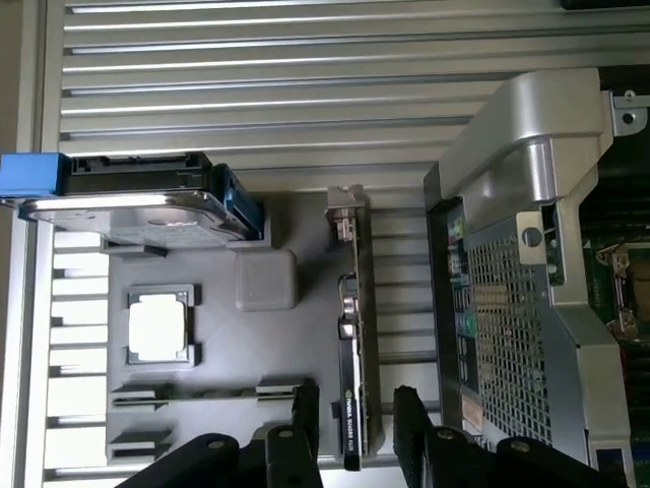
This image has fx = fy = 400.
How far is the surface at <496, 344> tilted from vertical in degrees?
0 deg

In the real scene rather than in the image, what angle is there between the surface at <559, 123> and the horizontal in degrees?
4 deg

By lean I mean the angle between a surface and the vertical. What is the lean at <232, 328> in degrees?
89 deg

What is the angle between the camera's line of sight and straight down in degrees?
8 deg

